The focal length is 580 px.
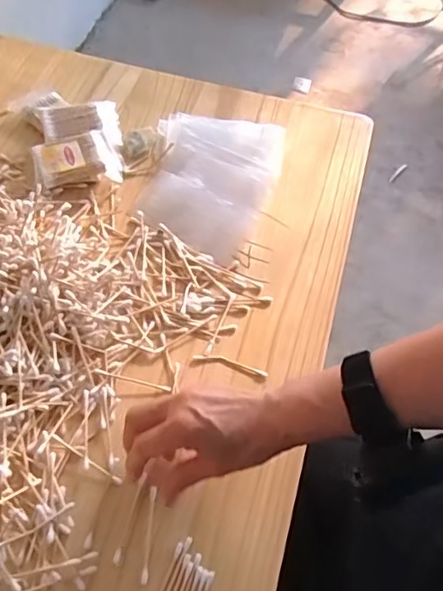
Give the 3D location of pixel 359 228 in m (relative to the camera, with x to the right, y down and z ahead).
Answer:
(0.296, -0.146, 1.271)

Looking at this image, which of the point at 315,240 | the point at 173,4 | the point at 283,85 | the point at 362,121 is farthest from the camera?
the point at 173,4

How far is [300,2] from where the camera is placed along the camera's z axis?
5.510ft

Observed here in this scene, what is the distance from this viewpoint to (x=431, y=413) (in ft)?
1.25

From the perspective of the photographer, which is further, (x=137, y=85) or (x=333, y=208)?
(x=137, y=85)

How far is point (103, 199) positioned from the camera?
628mm

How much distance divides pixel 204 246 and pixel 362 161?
0.23 meters

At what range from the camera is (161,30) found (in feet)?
5.12

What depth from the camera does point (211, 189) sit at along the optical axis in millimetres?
622

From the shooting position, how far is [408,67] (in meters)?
1.52

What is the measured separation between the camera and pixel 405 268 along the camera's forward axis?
47.72 inches

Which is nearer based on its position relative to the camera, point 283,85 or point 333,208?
point 333,208

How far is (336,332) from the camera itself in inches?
44.64

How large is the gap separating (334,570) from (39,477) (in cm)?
25.1

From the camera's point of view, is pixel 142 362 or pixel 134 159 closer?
pixel 142 362

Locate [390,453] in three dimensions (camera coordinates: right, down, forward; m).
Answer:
(0.113, 0.106, 0.401)

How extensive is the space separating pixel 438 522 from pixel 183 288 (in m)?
0.30

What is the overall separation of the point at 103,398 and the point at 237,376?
0.406 feet

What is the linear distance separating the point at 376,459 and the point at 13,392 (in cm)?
29.6

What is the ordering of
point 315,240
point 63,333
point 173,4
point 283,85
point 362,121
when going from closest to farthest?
point 63,333 → point 315,240 → point 362,121 → point 283,85 → point 173,4

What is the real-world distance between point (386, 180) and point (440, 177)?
12.4cm

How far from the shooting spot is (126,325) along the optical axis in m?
0.55

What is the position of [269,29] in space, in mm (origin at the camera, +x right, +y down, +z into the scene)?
(131, -737, 1589)
